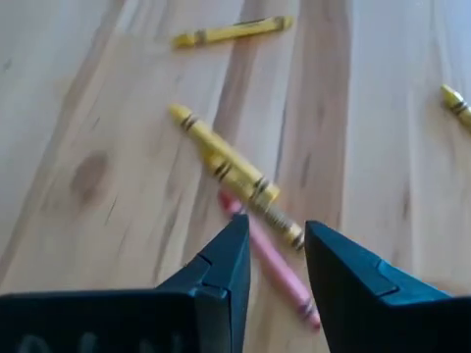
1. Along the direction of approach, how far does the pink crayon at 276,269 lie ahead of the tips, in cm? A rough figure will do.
In the gripper's forward direction, the gap from the tips to the pink crayon at 276,269 measures 5 cm.
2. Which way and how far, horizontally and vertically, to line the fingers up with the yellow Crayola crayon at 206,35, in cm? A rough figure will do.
To aim the arm at the yellow Crayola crayon at 206,35, jog it 5 cm left and 7 cm up.
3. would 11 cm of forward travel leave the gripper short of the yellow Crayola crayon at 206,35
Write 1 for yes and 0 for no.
1
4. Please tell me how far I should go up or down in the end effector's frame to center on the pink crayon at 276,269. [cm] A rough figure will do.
The gripper's vertical error to the pink crayon at 276,269, expressed in its own frame, is 5 cm down.
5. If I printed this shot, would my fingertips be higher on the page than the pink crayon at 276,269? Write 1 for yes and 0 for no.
1.
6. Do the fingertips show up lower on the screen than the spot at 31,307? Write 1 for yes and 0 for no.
0.
